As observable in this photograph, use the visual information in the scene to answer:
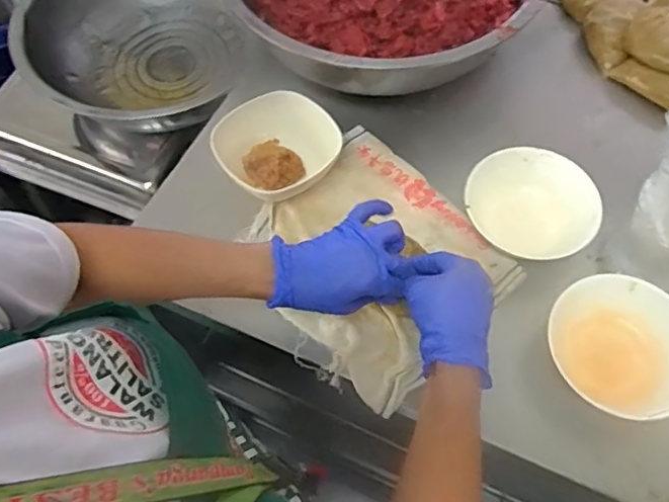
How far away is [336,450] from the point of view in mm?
924

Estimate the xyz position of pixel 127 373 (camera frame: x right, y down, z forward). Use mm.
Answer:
(-113, 67, 325)

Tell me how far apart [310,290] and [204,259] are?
0.304ft

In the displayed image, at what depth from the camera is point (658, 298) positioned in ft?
1.900

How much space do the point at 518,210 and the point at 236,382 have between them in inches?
21.71

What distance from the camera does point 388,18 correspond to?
0.749 m

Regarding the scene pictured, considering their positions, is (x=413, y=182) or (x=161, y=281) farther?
(x=413, y=182)

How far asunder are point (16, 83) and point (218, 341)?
1.835ft

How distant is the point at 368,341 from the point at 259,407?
42.9 centimetres

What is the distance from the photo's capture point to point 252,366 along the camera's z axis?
0.983 m

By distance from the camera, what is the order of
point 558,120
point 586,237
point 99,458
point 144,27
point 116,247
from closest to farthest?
point 99,458 < point 116,247 < point 586,237 < point 558,120 < point 144,27

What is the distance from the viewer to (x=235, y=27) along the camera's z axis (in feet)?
3.387

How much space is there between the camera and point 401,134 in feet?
2.575

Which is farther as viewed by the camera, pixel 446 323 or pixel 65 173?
pixel 65 173

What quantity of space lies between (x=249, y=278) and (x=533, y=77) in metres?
0.517

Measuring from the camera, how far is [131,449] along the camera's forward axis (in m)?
0.282

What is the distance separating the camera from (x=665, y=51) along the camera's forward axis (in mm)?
741

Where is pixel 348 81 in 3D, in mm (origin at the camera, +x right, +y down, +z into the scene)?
(17, -208, 729)

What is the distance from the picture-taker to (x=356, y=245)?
53.3 cm

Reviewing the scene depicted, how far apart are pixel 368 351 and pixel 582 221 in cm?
27.2

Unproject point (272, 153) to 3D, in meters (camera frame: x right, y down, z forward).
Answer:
(-0.072, -0.113, 0.691)

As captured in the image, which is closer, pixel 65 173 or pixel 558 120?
pixel 558 120

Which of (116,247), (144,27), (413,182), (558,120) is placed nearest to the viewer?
(116,247)
